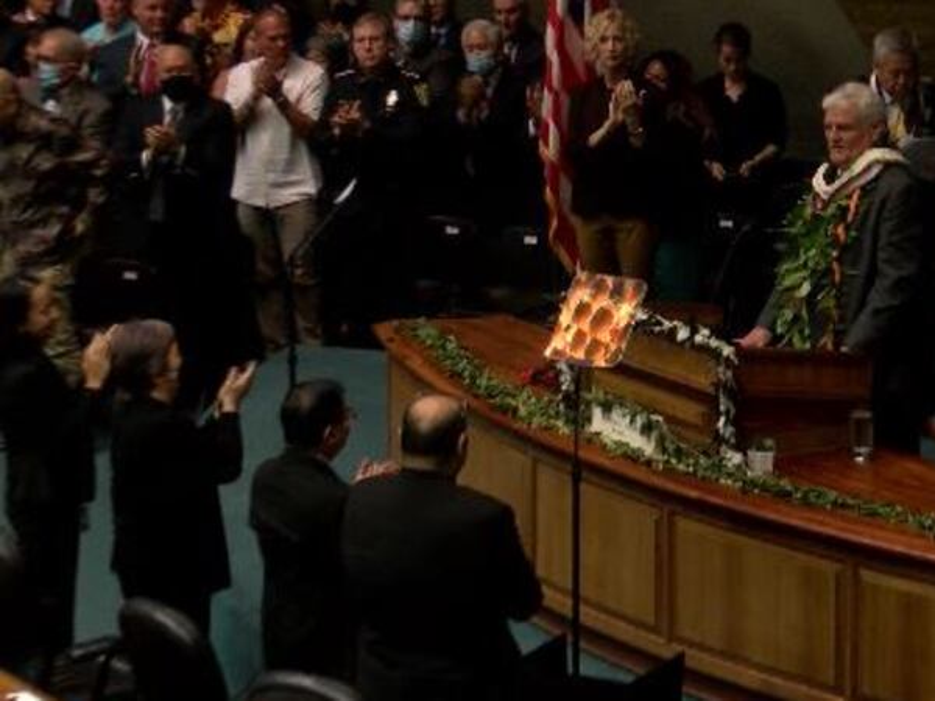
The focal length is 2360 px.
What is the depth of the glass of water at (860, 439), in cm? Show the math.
Opposite edges: (860, 408), (863, 463)
Physical span ≈ 17.2 cm
Span in the image = √((863 - 860)² + (463 - 408)²) = 55 px
Depth = focal length · physical span / span in the image = 2360 · 17.2 / 55 = 738.0 cm
